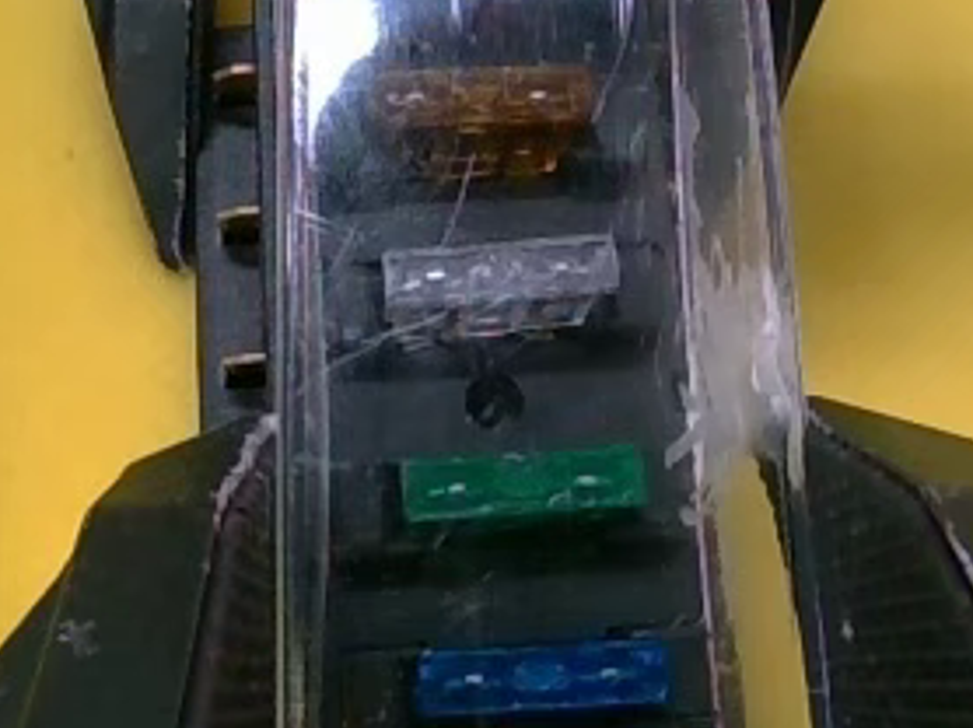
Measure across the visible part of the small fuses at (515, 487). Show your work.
Real size ~ 1.8 cm
Edges: (399, 496), (644, 479)
Size in the image = sqrt((644 - 399)**2 + (496 - 479)**2) = 246 px
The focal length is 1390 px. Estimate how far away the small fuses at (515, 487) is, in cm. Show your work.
Depth = focal length * real size / size in the image = 1390 * 1.8 / 246 = 10.2 cm
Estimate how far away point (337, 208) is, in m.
0.109
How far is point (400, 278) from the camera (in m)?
0.106
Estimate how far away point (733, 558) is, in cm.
10.2
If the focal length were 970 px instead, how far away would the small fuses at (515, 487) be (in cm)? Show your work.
Depth = focal length * real size / size in the image = 970 * 1.8 / 246 = 7.1 cm
